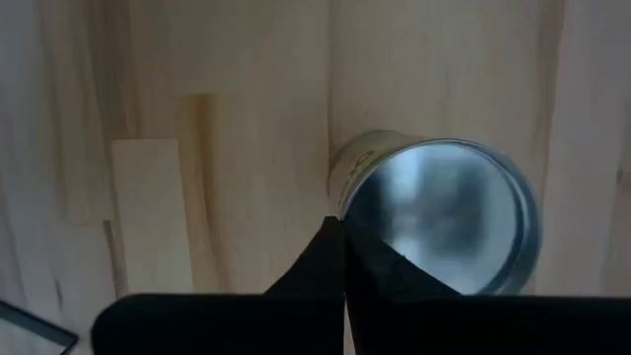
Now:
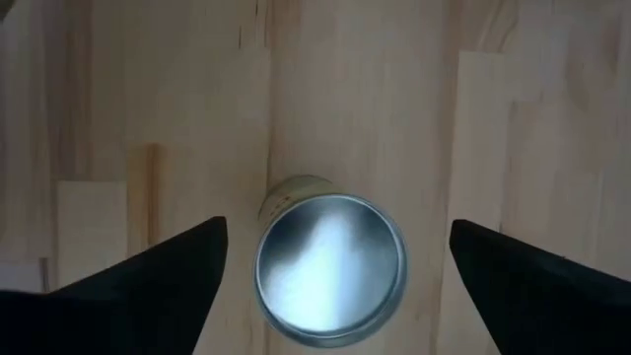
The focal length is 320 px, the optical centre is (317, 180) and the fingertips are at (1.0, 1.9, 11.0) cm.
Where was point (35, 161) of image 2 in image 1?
[86, 120]
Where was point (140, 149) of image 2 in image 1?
[188, 99]
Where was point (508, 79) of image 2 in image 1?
out of view
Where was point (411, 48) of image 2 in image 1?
out of view
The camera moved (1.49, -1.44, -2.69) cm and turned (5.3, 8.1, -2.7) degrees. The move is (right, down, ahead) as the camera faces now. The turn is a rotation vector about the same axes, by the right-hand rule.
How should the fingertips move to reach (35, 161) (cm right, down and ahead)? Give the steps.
Same point in image 1: (86, 120)
Lens distortion: small
With the camera's turn undone = (86, 120) rotated by (-5.3, -8.1, 2.7) degrees = (16, 132)
Shift in y = 132 - 161 = -29 px
Pixels from centre = 132 - 180 = -48 px
Depth = (focal length * move down - pixels from centre * move ahead) / shift = (320 * (-1.44) - (-48) * (-2.69)) / (-29) = (-460.8 - 129.12) / (-29) = -589.92 / (-29) = 20.3 cm
Right of the camera ≈ -18.2 cm
Down from the camera ≈ -1.3 cm
From the fingertips = (right, down, depth) - fingertips = (-18.2, -1.3, 20.3) - (1.0, 1.9, 11.0) = (-19.2, -3.2, 9.3) cm
Is that point where the fingertips would close? no
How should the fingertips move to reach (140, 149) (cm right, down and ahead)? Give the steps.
Same point in image 1: (188, 99)
Lens distortion: small
With the camera's turn undone = (188, 99) rotated by (-5.3, -8.1, 2.7) degrees = (139, 118)
Shift in y = 118 - 149 = -31 px
Pixels from centre = 118 - 180 = -62 px
Depth = (focal length * move down - pixels from centre * move ahead) / shift = (320 * (-1.44) - (-62) * (-2.69)) / (-31) = (-460.8 - 166.78) / (-31) = -627.58 / (-31) = 20.2 cm
Right of the camera = (x - centre x) * depth / focal length = (140 - 317) * 20.2 / 320 = -11.2 cm
Down from the camera = (y - centre y) * depth / focal length = (149 - 180) * 20.2 / 320 = -2.0 cm
From the fingertips = (right, down, depth) - fingertips = (-11.2, -2.0, 20.2) - (1.0, 1.9, 11.0) = (-12.2, -3.9, 9.2) cm
Is that point where the fingertips would close? no
